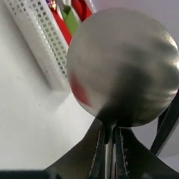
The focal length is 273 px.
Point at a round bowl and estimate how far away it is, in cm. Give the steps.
Location: (123, 66)
Edge pixels: (112, 123), (135, 10)
Size in the image = sqrt((135 - 112)^2 + (123 - 10)^2) = 115 px
Actual size ≈ 5.0 cm
Depth = focal length * actual size / size in the image = 273 * 5.0 / 115 = 11.9 cm
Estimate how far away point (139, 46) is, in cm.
10.6
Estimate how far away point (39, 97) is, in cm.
58.8
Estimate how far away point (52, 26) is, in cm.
52.9
